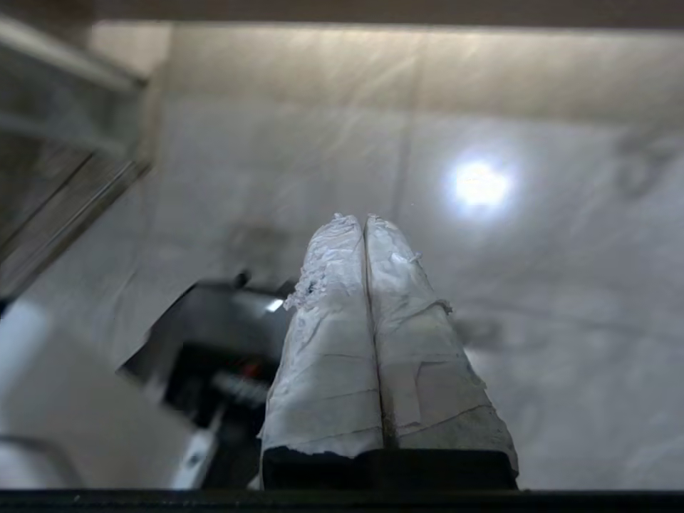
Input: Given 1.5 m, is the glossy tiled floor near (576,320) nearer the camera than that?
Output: yes
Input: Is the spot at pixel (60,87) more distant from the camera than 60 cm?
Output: yes
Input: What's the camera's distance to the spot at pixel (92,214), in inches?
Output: 41.4
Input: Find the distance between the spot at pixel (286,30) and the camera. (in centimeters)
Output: 92.2
